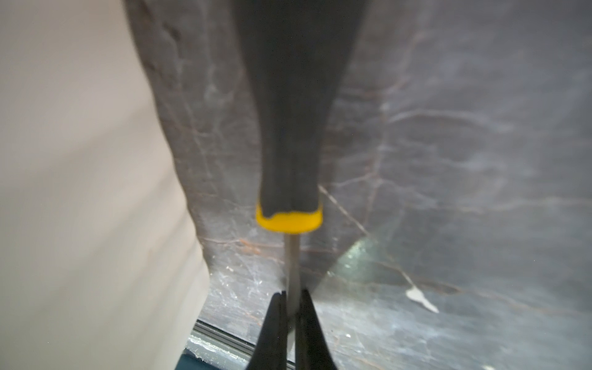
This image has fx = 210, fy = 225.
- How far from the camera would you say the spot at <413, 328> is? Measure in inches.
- about 3.4 in
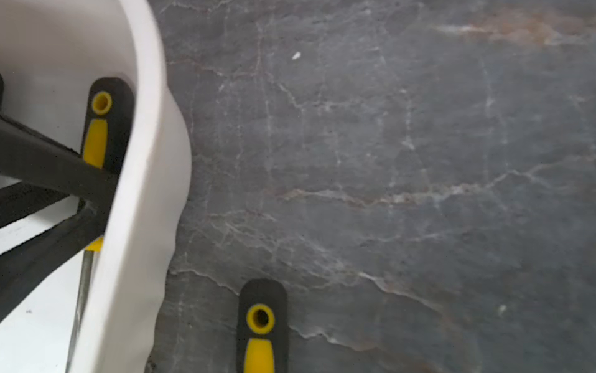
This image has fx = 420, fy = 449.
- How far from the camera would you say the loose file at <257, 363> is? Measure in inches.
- about 4.9 in
